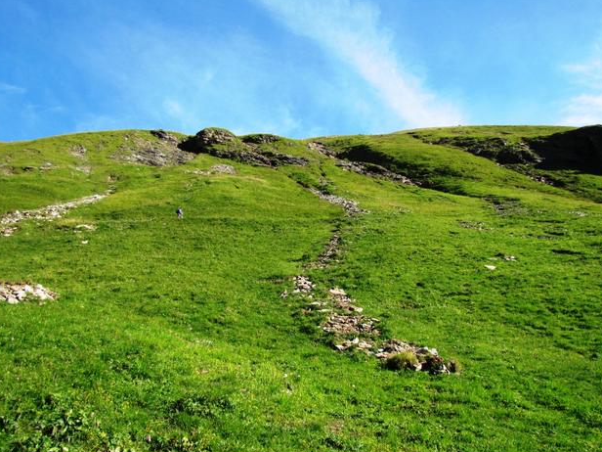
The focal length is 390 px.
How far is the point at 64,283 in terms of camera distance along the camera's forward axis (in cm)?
3133

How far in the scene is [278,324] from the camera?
2685 centimetres

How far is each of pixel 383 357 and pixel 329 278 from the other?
14.5 metres

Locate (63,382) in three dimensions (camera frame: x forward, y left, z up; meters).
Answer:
(14.06, 8.48, -5.56)

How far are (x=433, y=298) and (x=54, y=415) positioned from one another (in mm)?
26796

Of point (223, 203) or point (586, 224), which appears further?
point (223, 203)

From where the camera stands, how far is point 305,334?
25321 mm

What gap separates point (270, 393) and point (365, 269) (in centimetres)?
2324

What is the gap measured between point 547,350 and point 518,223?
36.7 meters

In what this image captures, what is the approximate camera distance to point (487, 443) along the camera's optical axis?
47.7 feet

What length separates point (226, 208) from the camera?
213 feet

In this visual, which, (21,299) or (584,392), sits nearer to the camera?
(584,392)

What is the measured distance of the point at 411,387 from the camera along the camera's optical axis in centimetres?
1888

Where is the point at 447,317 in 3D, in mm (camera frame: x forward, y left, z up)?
(28304, -10515, -6582)

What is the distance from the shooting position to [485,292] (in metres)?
32.4

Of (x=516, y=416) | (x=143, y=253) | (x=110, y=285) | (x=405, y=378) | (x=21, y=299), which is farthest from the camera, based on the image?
(x=143, y=253)

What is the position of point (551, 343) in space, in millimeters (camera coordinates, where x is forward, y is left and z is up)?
(24149, -15419, -7249)

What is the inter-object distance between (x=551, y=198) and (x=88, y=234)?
265 ft

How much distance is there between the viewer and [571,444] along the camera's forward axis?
14.7 m

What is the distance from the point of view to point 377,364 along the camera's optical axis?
21.5 meters

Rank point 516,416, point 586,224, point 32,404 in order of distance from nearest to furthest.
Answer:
1. point 32,404
2. point 516,416
3. point 586,224

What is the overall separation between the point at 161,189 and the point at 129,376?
65.2 m

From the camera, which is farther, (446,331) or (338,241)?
(338,241)
